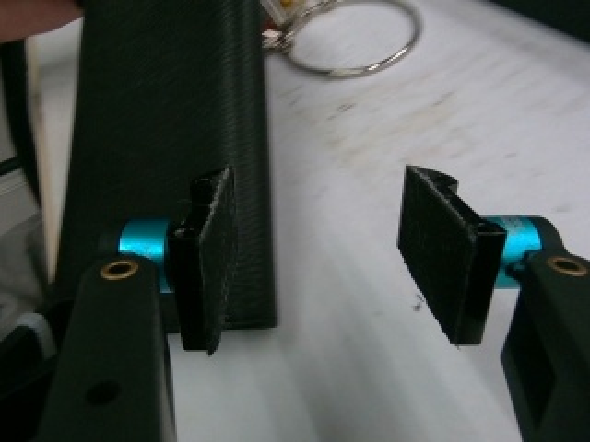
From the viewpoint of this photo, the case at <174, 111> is 17.4 centimetres away.
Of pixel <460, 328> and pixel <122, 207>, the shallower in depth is pixel <460, 328>.
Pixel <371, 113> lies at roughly 20.6 centimetres from the camera.
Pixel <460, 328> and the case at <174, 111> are 14.5 centimetres apart.
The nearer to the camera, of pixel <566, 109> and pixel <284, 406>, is pixel <284, 406>.
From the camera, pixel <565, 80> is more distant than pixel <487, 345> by 6.3 centimetres.
